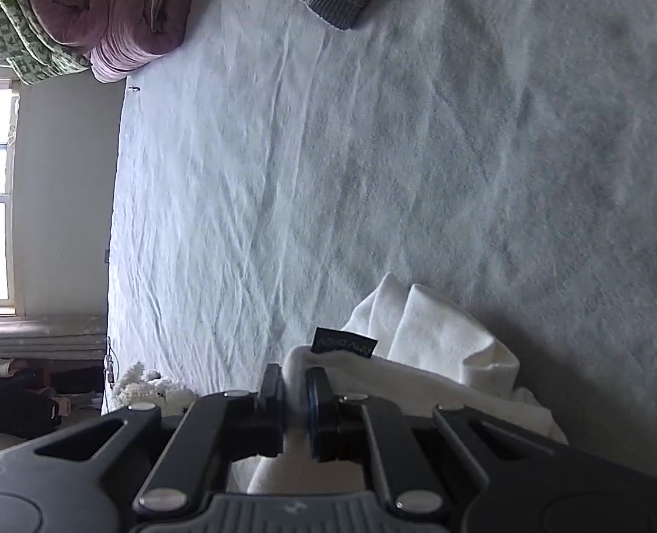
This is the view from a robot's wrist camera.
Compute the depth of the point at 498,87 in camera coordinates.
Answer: 7.3 inches
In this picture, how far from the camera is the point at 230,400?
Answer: 3.9 inches
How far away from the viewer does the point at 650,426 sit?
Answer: 4.8 inches
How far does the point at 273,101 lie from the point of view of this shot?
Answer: 14.5 inches
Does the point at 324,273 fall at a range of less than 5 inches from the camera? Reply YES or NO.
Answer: NO
